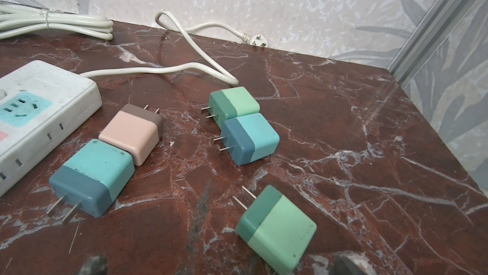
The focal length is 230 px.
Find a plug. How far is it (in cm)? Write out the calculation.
Pixel: (88, 182)
Endpoints: (66, 161), (110, 205)
Span in the image = √((110 − 66)² + (205 − 161)²) = 62 px
Real span ≈ 4.5 cm
Depth = focal length × real span / span in the image = 230 × 4.5 / 62 = 16.7 cm
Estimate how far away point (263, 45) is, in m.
0.41
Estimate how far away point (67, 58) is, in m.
0.30
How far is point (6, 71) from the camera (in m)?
0.27
